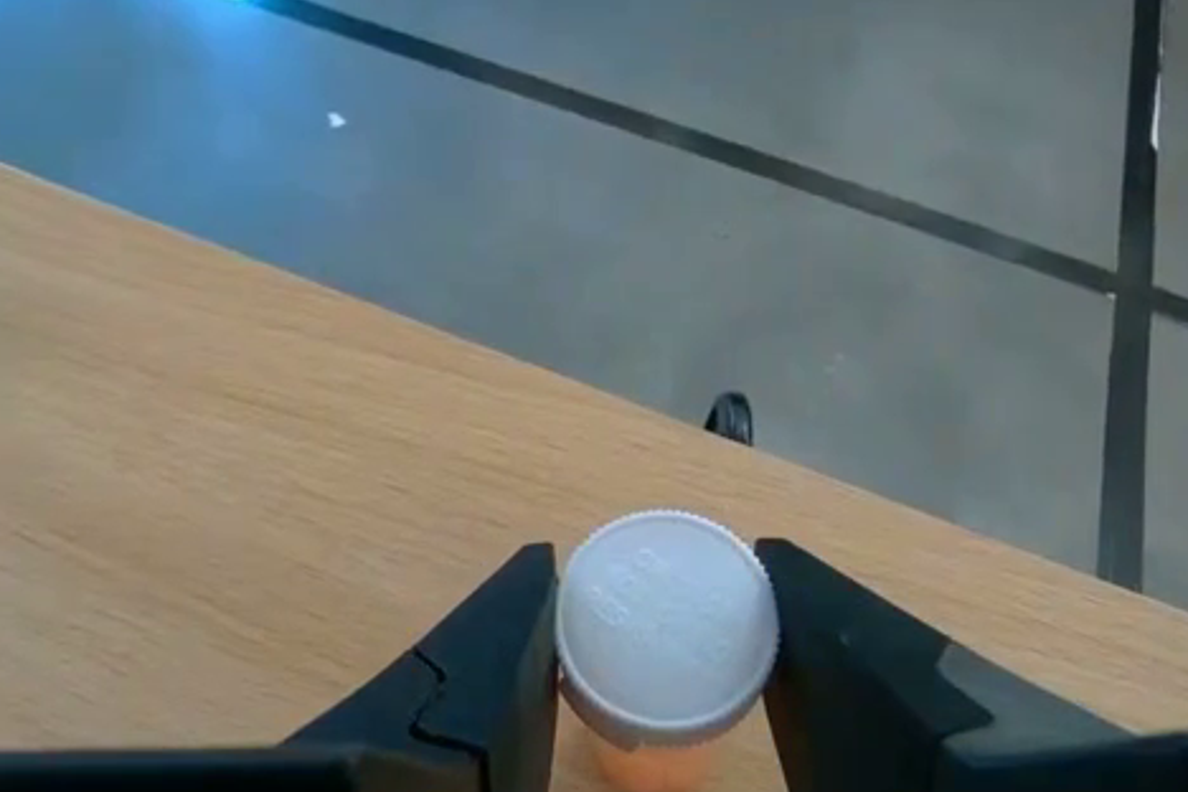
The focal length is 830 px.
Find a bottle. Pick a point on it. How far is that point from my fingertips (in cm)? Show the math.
Where the fingertips would meet: at (666, 575), depth ~ 10.9 cm
Bottle: at (666, 610), depth ~ 9.1 cm
Forward = object depth - fingertip depth = 9.1 - 10.9 = -1.8 cm
Right of the fingertips ~ -0.2 cm
Down from the fingertips ~ 0.1 cm
Straight-line distance = sqrt(forward**2 + right**2 + down**2) = sqrt((-1.8)**2 + (-0.2)**2 + 0.1**2) = 1.8 cm
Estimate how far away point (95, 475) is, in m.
0.16
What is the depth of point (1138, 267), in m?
1.66
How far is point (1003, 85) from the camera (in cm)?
191.4
